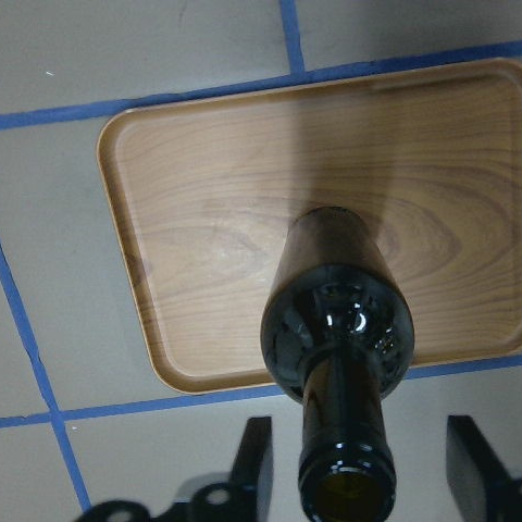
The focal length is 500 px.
[request] How far are the pincers' tips from the wooden tray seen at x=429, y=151?
[reply] Something like 9.8 inches.
